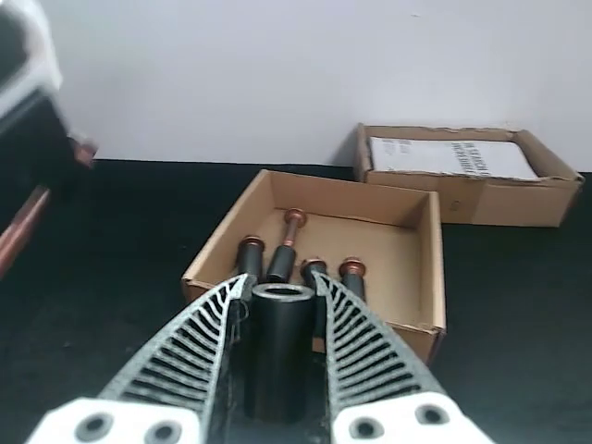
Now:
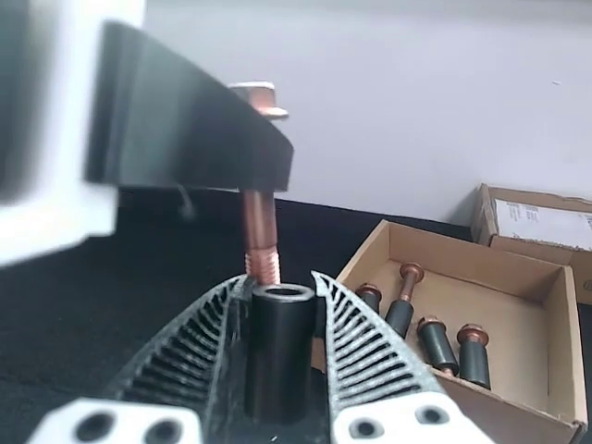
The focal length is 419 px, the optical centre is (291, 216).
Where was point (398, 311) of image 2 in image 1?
[282, 256]
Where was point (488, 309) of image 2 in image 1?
[368, 241]
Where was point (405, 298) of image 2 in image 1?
[288, 243]
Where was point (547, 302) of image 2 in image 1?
[419, 227]
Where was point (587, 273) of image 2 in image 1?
[454, 195]
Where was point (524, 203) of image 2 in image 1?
[398, 137]
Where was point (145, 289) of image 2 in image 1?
[9, 275]
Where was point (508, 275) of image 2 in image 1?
[383, 207]
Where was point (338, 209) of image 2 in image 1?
[226, 164]
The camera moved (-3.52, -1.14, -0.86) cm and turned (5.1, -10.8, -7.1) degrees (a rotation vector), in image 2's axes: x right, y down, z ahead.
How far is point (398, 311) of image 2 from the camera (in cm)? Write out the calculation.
In image 1: (282, 256)
Lens distortion: small
Without the rotation = (282, 256) rotated by (-5.1, 10.8, 7.1) degrees = (354, 298)
Disparity in x = 354 - 398 = -44 px
Pixels from centre = 354 - 291 = 63 px
Depth = (focal length · move right - pixels from centre · move ahead) / disparity = (419 · (-3.52) - 63 · (-0.86)) / (-44) = (-1474.88 - (-54.18)) / (-44) = -1420.7 / (-44) = 32.3 cm
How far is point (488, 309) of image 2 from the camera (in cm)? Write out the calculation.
In image 1: (368, 241)
Lens distortion: small
Without the rotation = (368, 241) rotated by (-5.1, 10.8, 7.1) degrees = (448, 296)
Disparity in x = 448 - 488 = -40 px
Pixels from centre = 448 - 291 = 157 px
Depth = (focal length · move right - pixels from centre · move ahead) / disparity = (419 · (-3.52) - 157 · (-0.86)) / (-40) = (-1474.88 - (-135.02)) / (-40) = -1339.86 / (-40) = 33.5 cm
